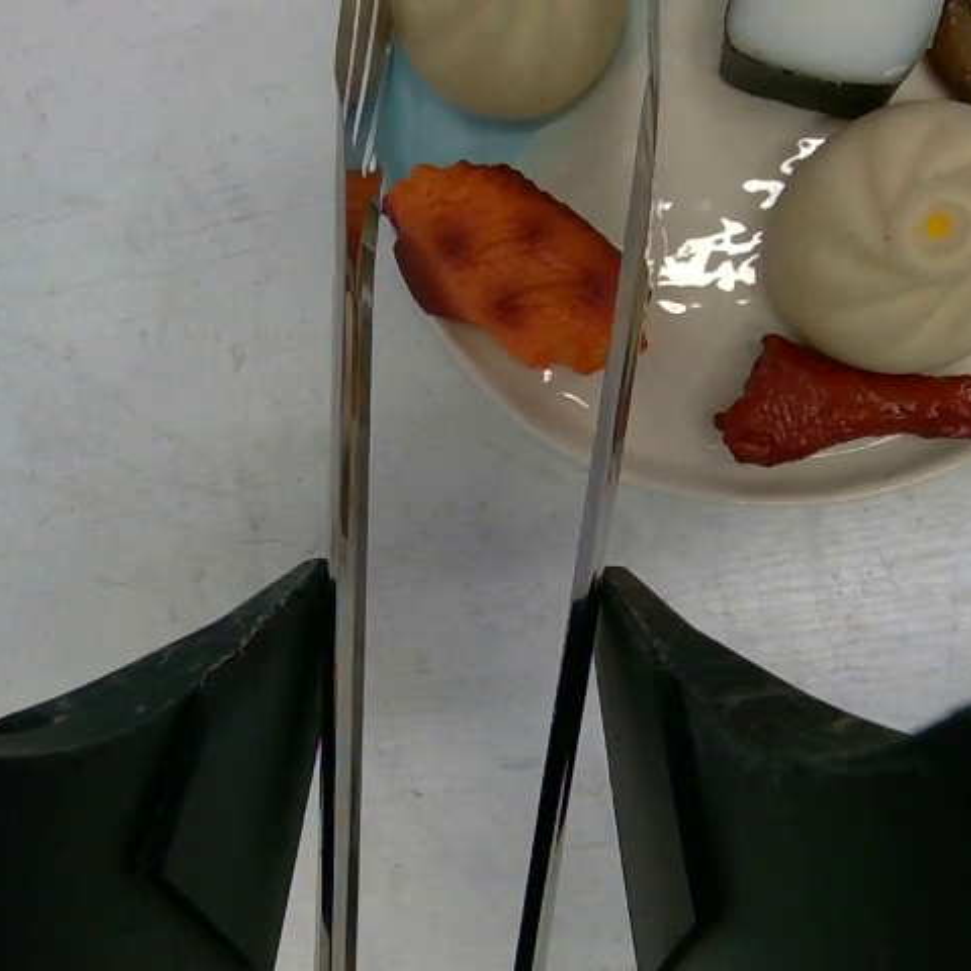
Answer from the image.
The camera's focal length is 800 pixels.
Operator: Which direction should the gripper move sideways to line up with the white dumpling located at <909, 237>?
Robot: right
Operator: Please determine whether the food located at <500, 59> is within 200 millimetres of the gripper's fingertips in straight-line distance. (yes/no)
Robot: yes
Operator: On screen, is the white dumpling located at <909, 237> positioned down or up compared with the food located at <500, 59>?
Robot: down
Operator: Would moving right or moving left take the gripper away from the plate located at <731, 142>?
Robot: left
